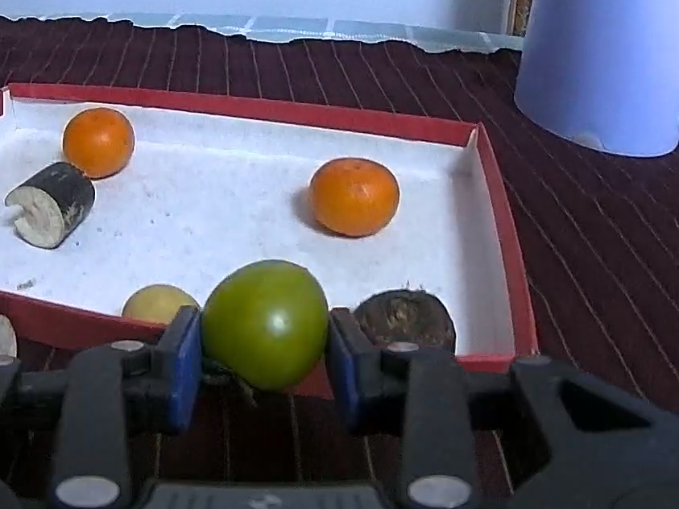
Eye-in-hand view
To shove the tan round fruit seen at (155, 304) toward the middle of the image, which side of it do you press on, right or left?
left

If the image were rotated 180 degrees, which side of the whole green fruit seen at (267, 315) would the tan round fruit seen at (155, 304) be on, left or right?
right

